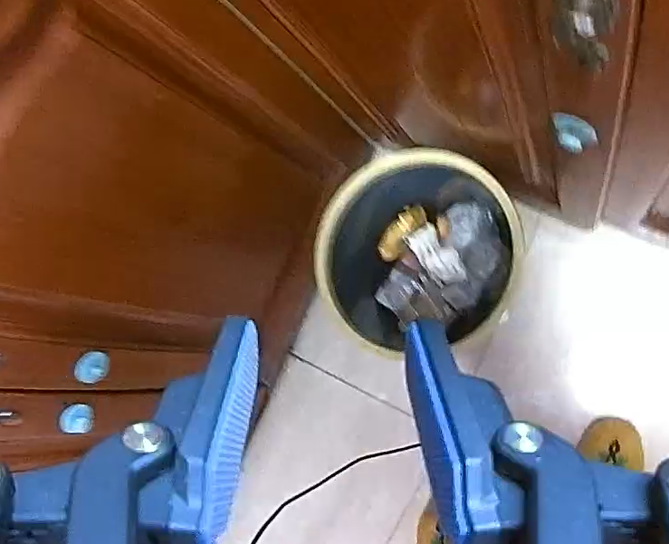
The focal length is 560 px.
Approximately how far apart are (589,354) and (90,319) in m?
0.647

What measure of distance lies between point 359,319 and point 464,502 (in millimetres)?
638

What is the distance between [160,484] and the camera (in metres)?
0.076

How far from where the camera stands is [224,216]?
2.032 ft

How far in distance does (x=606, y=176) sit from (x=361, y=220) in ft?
1.076

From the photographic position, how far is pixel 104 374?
0.540m

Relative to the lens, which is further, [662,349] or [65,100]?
[662,349]

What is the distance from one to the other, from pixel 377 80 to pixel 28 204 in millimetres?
348

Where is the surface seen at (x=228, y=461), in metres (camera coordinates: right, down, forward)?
(-0.017, 0.032, 0.089)

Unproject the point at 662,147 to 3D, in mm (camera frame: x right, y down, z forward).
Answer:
(250, -86, 359)

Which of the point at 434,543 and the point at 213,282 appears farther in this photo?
the point at 434,543

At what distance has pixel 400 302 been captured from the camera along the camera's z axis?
745 mm

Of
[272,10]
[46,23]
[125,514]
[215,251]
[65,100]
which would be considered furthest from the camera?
[215,251]

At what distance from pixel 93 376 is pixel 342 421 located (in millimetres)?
453

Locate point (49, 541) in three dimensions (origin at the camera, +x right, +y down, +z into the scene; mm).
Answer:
(-41, 42, 67)

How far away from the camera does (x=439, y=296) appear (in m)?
0.719

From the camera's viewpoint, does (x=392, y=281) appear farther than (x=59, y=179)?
Yes

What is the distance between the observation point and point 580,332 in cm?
74.1

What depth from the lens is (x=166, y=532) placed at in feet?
0.231

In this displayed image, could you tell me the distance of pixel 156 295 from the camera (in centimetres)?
57.1

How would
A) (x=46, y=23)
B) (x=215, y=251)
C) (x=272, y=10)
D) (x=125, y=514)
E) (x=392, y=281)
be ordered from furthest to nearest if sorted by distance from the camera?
(x=392, y=281)
(x=215, y=251)
(x=272, y=10)
(x=46, y=23)
(x=125, y=514)

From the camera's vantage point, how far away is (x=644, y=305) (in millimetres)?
707

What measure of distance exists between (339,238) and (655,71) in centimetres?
46.7
